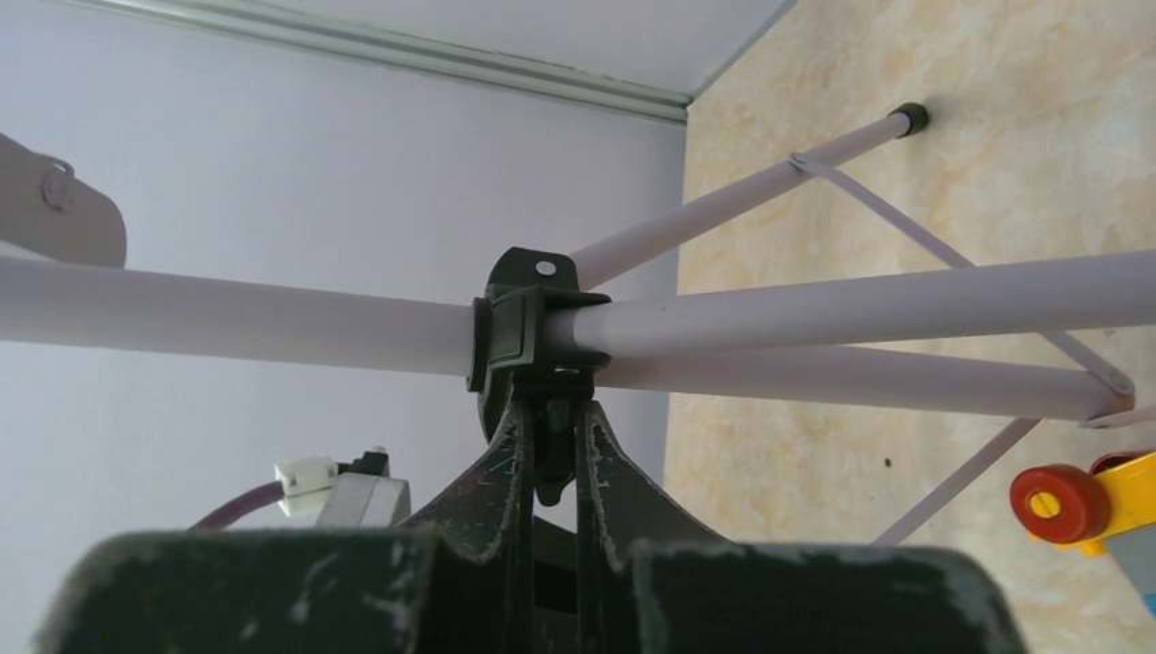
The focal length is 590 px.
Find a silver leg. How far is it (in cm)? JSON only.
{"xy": [1093, 292], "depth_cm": 10.4}
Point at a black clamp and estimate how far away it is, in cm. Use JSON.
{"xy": [536, 374], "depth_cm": 14.0}
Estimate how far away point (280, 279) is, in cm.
63.6
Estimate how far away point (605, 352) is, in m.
0.14
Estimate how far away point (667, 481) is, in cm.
66.4
